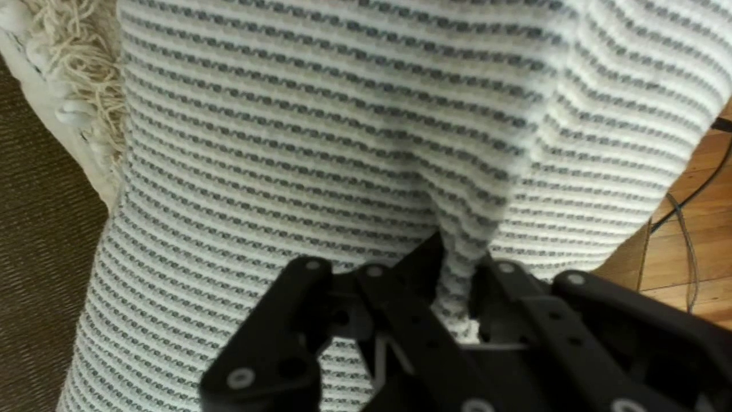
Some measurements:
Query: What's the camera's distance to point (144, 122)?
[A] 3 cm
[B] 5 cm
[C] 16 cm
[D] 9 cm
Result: C
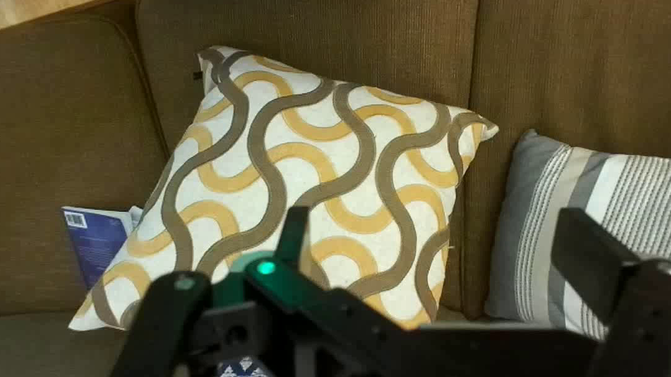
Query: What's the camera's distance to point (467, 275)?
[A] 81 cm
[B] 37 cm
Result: A
